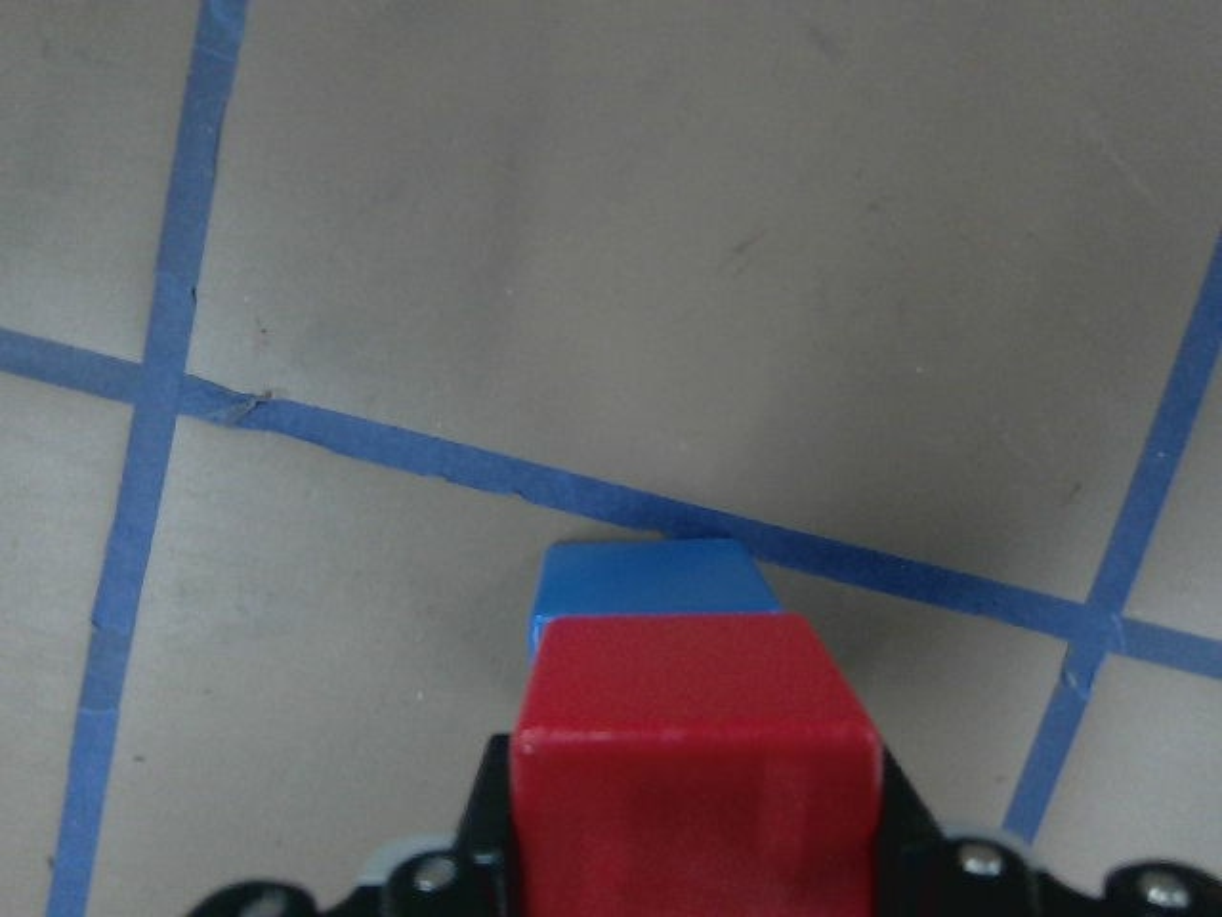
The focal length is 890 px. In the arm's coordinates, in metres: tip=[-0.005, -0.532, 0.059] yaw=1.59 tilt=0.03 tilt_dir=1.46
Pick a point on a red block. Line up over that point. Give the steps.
Red block: pixel (697, 767)
Where the gripper would land: (680, 778)
Offset right in the image ≈ -0.001 m
Offset up in the image ≈ 0.017 m
Image right, in the arm's axes = (cos(yaw), sin(yaw)) = (cos(1.59), sin(1.59)) = (-0.019, 1.000)
Image up, in the arm's axes = (-sin(yaw), cos(yaw)) = (-1.000, -0.019)
Move = offset right × image right + offset up × image up = -0.001 × (-0.019, 1.000) + 0.017 × (-1.000, -0.019) = (-0.017, -0.001) m
Target = tip + move = (-0.005, -0.532) + (-0.017, -0.001) = (-0.022, -0.533) m
Length of the move = √((-0.017)² + (-0.001)²) = 0.017 m
Lined up before the move (within 0.02 m)? 0.017 < 0.02, so yes
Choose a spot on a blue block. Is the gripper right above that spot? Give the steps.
Blue block: pixel (648, 579)
Where the gripper would land: (680, 778)
Offset right in the image ≈ -0.003 m
Offset up in the image ≈ 0.028 m
Image right, in the arm's axes = (cos(yaw), sin(yaw)) = (cos(1.59), sin(1.59)) = (-0.019, 1.000)
Image up, in the arm's axes = (-sin(yaw), cos(yaw)) = (-1.000, -0.019)
Move = offset right × image right + offset up × image up = -0.003 × (-0.019, 1.000) + 0.028 × (-1.000, -0.019) = (-0.028, -0.004) m
Target = tip + move = (-0.005, -0.532) + (-0.028, -0.004) = (-0.033, -0.536) m
Length of the move = √((-0.028)² + (-0.004)²) = 0.028 m
Lined up (within 0.02 m)? 0.028 ≥ 0.02, so no
